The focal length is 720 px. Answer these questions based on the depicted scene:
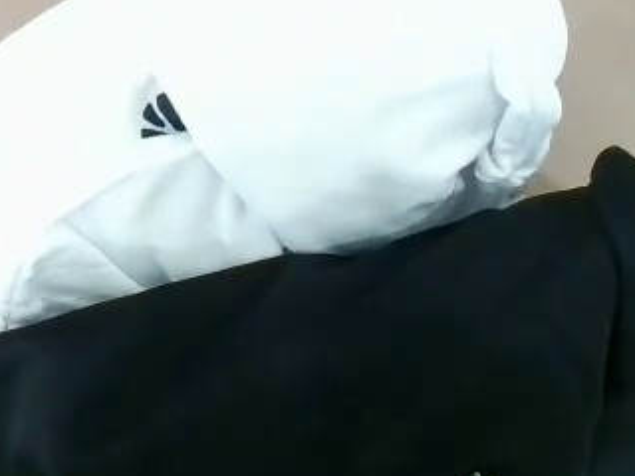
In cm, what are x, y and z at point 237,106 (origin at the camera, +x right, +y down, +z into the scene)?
(-1.5, -2.5, 13.5)

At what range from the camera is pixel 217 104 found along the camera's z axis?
13.5cm

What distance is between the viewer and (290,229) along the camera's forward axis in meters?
0.15

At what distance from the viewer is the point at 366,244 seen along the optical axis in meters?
0.16

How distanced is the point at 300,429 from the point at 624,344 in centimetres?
6.9

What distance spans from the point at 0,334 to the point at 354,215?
0.08 metres

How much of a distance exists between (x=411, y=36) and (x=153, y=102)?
0.05m

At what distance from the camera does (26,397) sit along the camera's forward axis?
0.13m

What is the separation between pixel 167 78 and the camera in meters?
0.13

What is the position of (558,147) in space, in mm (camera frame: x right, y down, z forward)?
(103, -39, 295)

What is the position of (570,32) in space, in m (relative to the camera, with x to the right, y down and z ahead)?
(0.110, -0.090, 0.291)

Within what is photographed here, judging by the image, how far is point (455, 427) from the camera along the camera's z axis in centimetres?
13.0

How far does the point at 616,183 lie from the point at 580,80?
166 mm

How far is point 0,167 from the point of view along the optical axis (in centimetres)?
14.0

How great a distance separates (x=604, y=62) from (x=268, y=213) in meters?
0.21

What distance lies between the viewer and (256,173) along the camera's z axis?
14.1cm

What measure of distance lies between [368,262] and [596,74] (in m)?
0.20

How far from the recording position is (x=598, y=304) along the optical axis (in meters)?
0.14

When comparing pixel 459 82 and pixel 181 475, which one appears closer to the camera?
pixel 181 475
